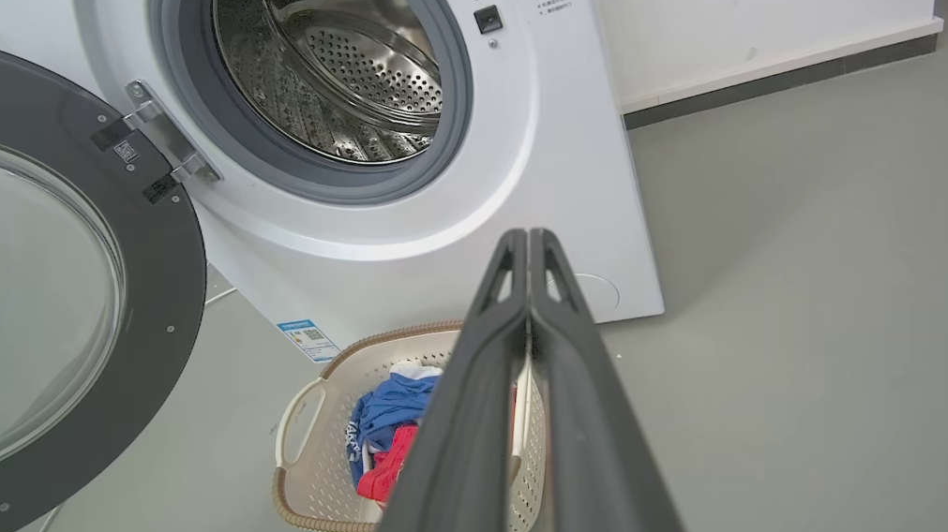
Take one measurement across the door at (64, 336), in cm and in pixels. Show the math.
Actual size ≈ 42.4 cm
Edge pixels: (64, 80), (64, 498)
Size in pixels = 498 - 80 = 418 px
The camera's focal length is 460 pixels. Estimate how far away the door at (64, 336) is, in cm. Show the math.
Depth = focal length × actual size / size in pixels = 460 × 42.4 / 418 = 46.7 cm
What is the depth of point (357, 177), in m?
0.605
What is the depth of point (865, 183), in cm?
75.3
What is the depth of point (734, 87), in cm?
103.5
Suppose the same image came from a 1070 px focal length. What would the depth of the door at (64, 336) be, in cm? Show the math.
Depth = focal length × actual size / size in pixels = 1070 × 42.4 / 418 = 108.5 cm
